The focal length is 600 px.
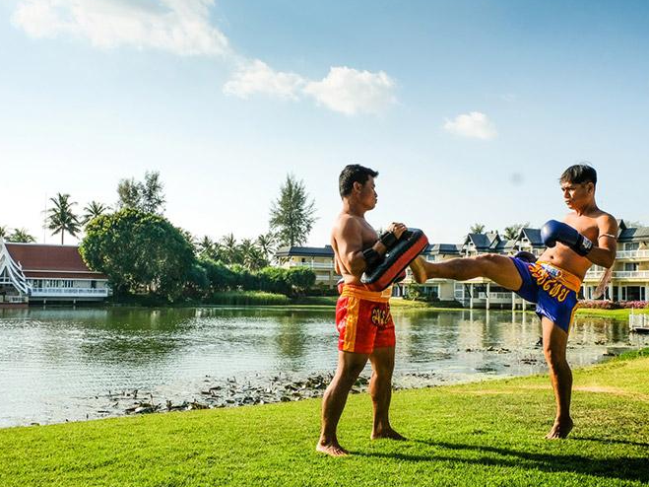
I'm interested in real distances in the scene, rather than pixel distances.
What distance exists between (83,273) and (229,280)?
57.2 ft

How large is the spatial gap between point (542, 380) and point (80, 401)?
10.8 metres

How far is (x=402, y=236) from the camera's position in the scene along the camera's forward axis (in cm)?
498

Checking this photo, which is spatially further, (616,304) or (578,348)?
(616,304)

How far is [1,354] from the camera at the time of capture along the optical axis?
23476 millimetres

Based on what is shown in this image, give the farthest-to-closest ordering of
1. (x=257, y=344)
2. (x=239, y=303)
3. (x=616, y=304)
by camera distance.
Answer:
(x=239, y=303) > (x=616, y=304) > (x=257, y=344)

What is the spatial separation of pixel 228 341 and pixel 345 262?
25720 millimetres

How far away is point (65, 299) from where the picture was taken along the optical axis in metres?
66.4

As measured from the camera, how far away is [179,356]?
23968 millimetres

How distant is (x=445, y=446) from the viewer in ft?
17.5

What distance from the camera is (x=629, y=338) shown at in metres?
32.6

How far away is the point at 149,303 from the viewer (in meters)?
67.2

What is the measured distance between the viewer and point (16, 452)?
603cm

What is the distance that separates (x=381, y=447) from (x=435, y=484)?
1.17 m

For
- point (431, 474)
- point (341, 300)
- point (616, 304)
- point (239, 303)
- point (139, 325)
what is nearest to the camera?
point (431, 474)

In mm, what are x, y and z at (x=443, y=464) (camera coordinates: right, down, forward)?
(944, 1750, 4679)

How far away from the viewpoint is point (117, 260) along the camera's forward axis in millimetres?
67233

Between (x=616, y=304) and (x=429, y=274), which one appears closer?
(x=429, y=274)

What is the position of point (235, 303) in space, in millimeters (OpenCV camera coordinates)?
(-10709, 7241, 73032)

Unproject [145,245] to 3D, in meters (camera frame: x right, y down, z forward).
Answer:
(-19.84, 0.28, 67.29)

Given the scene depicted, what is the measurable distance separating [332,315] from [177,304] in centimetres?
2138

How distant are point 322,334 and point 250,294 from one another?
40.9m
